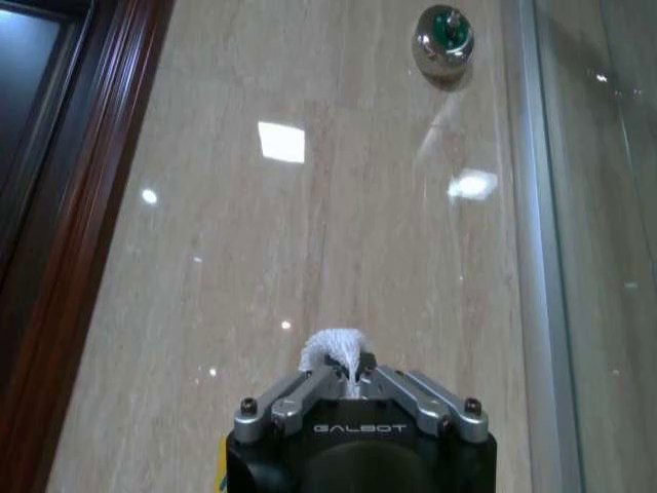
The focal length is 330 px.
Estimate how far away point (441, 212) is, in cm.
44.4
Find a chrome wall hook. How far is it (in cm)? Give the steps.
Pixel: (443, 39)
Edge pixels: (414, 37), (473, 48)
Size in pixels = √((473 - 414)² + (48 - 37)²) = 60 px
Real size ≈ 8.5 cm
Distance = focal length · real size / size in pixels = 330 · 8.5 / 60 = 46.8 cm
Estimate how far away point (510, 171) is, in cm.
47.2
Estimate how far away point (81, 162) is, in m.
0.381
